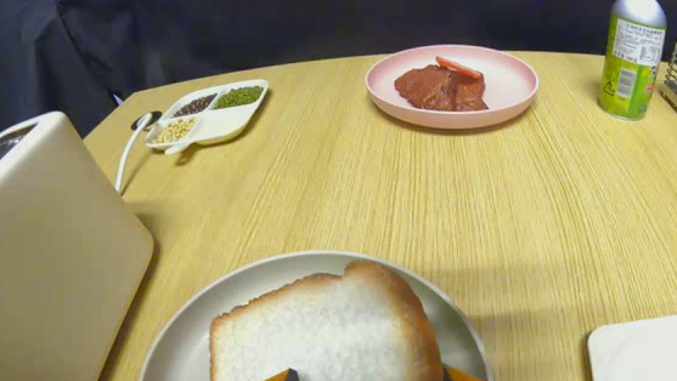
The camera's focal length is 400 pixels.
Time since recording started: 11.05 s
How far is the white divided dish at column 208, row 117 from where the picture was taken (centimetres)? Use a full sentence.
From where the picture was taken, the white divided dish at column 208, row 117 is about 49.1 centimeters away.
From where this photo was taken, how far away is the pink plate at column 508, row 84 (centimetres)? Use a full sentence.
The pink plate at column 508, row 84 lies at roughly 44.3 centimeters from the camera.
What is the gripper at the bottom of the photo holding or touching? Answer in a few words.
A slice of white bread
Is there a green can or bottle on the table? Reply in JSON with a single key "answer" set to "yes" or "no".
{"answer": "yes"}
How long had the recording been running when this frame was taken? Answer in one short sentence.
The recording had been running for 11.05 s.
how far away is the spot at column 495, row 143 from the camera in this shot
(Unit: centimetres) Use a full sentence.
The spot at column 495, row 143 is at a depth of 36.3 centimeters.
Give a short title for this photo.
Food laid out on a wooden table
